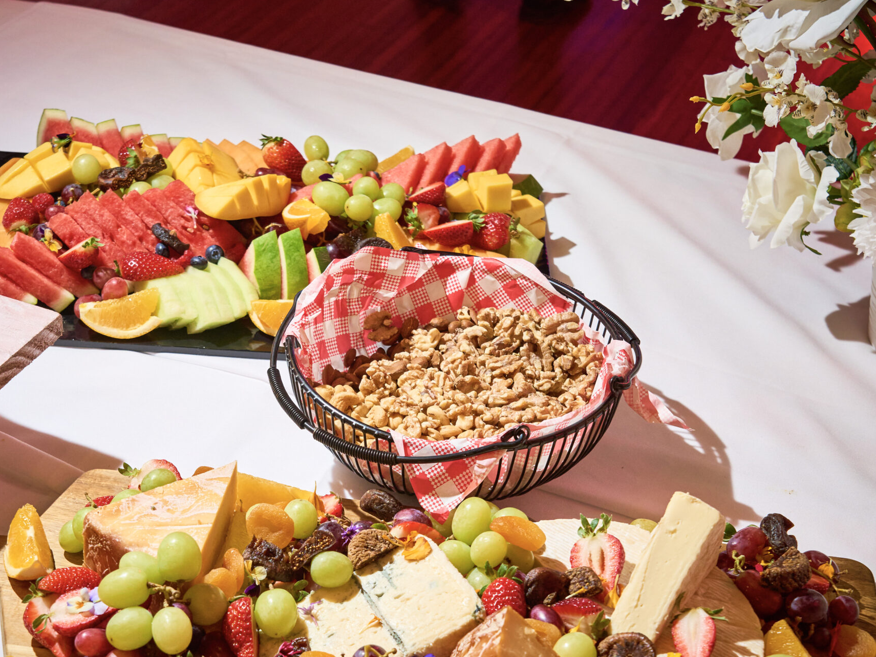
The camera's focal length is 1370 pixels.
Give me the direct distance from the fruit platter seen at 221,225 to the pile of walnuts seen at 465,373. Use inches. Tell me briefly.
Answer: They're about 11.8 inches apart.
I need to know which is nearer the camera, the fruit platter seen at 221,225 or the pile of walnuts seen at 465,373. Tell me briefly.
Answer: Closer: the pile of walnuts
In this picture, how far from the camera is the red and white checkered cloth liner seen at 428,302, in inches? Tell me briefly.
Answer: Maybe 38.8 inches.
